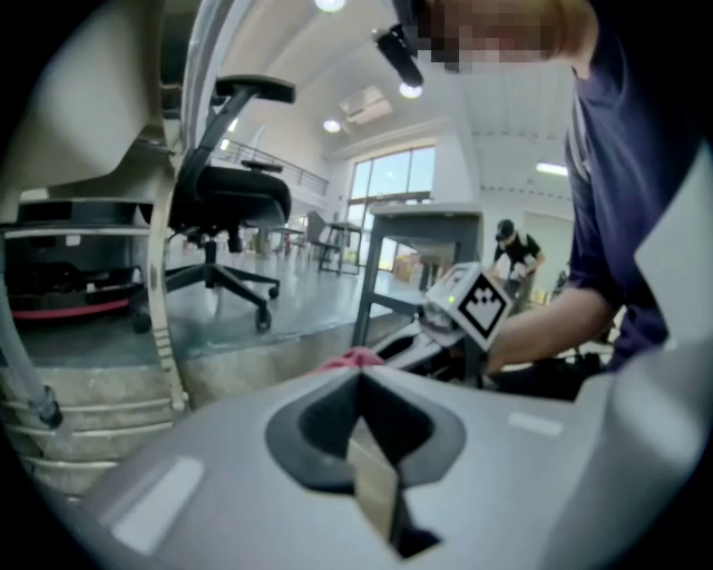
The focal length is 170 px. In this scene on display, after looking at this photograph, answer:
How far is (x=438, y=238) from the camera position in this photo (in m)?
0.453

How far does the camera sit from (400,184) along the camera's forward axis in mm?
4714

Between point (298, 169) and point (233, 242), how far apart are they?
6.367 metres

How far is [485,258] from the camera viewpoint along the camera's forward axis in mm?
3212

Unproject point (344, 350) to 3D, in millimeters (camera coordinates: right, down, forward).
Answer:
(-58, 255, 675)

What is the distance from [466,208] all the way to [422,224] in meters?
0.136

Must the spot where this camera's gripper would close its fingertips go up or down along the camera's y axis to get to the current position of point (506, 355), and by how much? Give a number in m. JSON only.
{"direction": "down", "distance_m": 0.032}

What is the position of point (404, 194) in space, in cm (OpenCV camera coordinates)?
(141.3, -290.6, 463.9)

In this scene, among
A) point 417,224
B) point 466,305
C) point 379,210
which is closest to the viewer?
point 466,305

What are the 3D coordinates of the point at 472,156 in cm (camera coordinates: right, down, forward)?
(181.0, -211.1, 194.1)

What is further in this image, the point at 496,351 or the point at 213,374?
the point at 213,374

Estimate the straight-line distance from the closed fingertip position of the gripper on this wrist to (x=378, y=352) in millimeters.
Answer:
105

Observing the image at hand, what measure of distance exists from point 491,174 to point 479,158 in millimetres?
595

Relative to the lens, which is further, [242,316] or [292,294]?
[292,294]

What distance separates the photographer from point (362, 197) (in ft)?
18.185

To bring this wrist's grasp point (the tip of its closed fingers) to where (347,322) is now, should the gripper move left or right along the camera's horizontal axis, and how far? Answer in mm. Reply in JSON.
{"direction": "left", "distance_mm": 54}

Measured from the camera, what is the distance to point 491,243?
3.120m

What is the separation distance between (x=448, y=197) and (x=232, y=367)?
483.8cm

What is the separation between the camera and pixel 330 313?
28.27 inches

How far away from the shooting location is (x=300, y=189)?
5.339 m

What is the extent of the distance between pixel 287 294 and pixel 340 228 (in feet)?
5.551

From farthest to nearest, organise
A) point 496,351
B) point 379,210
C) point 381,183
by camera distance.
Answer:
1. point 381,183
2. point 379,210
3. point 496,351

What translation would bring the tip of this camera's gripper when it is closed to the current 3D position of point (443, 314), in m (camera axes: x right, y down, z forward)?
(0.081, -0.027, 0.053)

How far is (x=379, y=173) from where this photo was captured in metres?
5.138

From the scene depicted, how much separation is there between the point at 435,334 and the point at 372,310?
0.673 m

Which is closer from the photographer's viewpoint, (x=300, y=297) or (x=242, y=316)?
(x=242, y=316)

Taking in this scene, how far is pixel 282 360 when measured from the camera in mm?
447
